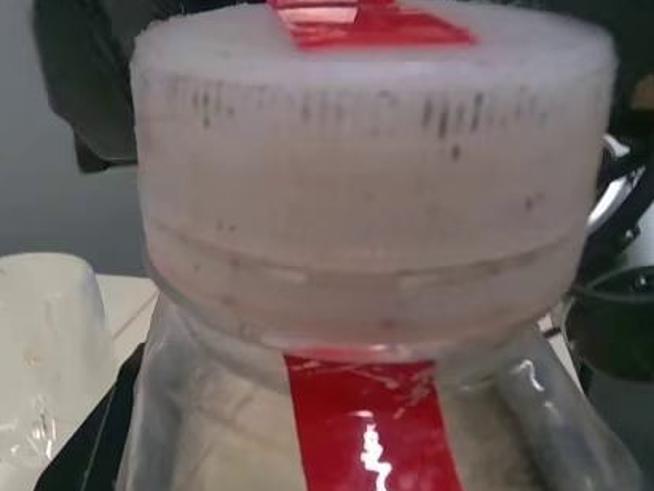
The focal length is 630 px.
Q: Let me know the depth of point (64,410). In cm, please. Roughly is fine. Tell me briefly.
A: Its depth is about 26 cm.
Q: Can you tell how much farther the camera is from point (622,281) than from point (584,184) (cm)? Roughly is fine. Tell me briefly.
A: About 20 cm further away.
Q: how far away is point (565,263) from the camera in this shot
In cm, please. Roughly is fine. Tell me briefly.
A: Depth: 7 cm.
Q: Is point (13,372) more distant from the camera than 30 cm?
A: Nope
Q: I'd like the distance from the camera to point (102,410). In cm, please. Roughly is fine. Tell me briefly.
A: I'd estimate 7 cm.
